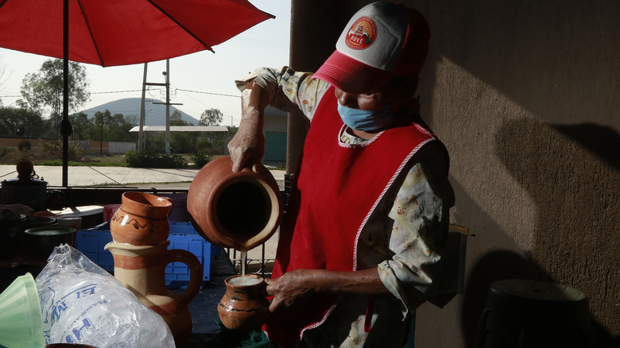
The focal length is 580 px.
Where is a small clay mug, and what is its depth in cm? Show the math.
Location: (244, 303)
Endpoints: (238, 330), (250, 274)
Span in the image = √((250 - 238)² + (330 - 274)²) = 57 px
Actual span ≈ 12.7 cm
Depth = focal length · actual span / span in the image = 580 · 12.7 / 57 = 129.2 cm
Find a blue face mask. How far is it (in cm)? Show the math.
Location: (366, 117)
Endpoints: (340, 117), (393, 119)
Span in the image = √((393 - 340)² + (119 - 117)²) = 53 px
Actual span ≈ 11.4 cm
Depth = focal length · actual span / span in the image = 580 · 11.4 / 53 = 124.8 cm
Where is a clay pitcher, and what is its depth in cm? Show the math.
Location: (234, 204)
Endpoints: (189, 186), (279, 224)
Span in the image = √((279 - 189)² + (224 - 186)²) = 98 px
Actual span ≈ 22.2 cm
Depth = focal length · actual span / span in the image = 580 · 22.2 / 98 = 131.4 cm
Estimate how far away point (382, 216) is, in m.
1.215
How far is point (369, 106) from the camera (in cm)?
120.7
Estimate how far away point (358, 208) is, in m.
1.206
